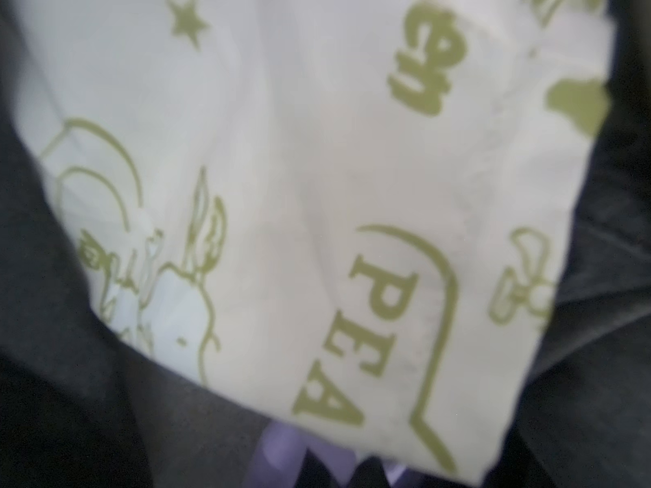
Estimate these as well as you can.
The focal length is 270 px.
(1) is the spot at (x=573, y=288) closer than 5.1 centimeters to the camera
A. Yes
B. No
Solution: B
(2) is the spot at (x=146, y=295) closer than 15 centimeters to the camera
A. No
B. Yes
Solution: B
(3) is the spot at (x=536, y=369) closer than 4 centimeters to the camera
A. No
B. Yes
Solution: A
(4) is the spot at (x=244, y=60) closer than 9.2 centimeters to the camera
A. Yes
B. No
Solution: A
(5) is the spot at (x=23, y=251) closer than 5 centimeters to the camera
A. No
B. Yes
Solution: A
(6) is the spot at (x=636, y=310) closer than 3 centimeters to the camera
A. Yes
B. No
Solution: B
